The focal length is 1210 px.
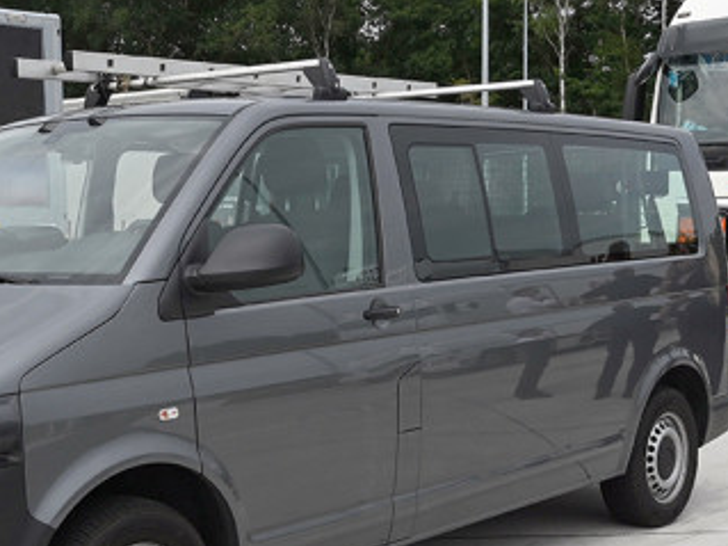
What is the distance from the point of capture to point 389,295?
4.47 meters

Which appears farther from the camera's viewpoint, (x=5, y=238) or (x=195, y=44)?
(x=195, y=44)

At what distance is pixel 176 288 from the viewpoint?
383 centimetres

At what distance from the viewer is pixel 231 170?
161 inches

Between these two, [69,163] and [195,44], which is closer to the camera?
[69,163]

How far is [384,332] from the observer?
442 centimetres

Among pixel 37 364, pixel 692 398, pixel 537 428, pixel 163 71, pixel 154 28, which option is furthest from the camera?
pixel 154 28

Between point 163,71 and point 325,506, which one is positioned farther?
point 163,71

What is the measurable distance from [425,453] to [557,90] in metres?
45.9

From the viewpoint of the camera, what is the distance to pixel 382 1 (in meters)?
57.7

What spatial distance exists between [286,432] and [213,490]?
32cm

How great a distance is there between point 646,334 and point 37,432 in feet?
10.5

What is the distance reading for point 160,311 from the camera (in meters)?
3.79

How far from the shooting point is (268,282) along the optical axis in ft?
12.7

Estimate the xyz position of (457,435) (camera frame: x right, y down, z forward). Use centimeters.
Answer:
(37, 63, 473)

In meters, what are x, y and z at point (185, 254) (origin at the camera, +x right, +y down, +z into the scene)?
(-0.56, -0.06, 3.87)

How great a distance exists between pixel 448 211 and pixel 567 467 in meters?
1.36

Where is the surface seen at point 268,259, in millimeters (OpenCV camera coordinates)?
(-299, -43, 3824)

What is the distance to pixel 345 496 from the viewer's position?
170 inches

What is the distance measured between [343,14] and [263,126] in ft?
168

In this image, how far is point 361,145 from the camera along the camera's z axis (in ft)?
14.9

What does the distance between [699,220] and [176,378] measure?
350 cm

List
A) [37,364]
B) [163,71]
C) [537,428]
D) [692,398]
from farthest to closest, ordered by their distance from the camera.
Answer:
1. [163,71]
2. [692,398]
3. [537,428]
4. [37,364]
